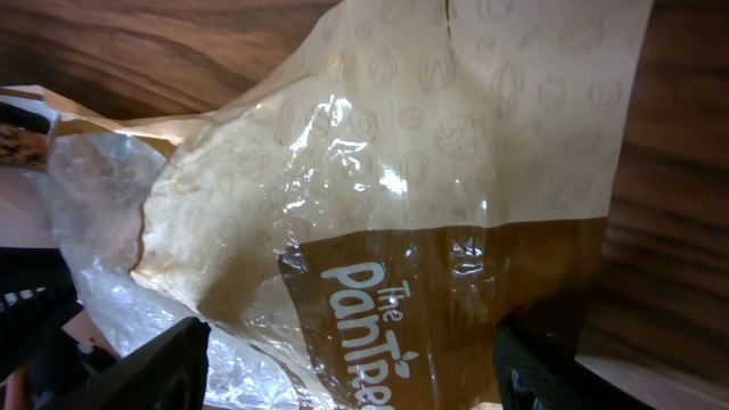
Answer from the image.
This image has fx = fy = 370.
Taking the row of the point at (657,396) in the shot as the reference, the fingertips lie above it.
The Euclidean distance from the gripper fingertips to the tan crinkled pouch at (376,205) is 0.038 m.
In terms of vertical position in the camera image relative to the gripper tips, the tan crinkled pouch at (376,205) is further up.
